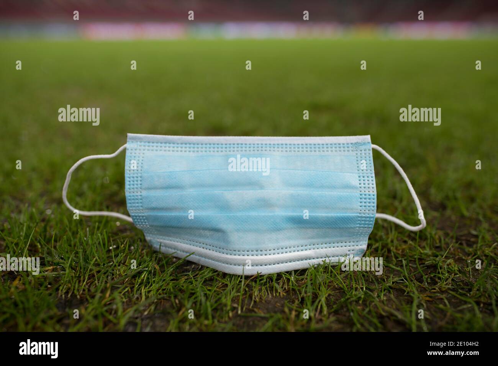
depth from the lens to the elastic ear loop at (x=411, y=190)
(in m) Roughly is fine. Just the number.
0.37

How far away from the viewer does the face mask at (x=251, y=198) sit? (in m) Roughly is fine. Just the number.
0.35

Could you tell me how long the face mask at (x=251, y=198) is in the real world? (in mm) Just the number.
252

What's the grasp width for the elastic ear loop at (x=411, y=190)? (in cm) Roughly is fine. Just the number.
3

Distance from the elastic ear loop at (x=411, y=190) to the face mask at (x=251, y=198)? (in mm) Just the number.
118

